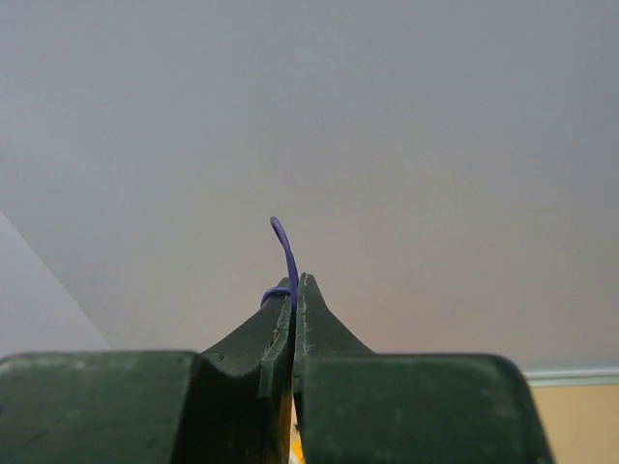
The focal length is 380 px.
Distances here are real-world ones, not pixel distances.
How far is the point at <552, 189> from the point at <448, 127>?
17.5 centimetres
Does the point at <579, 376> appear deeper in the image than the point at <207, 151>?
Yep
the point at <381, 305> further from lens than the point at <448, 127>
Yep
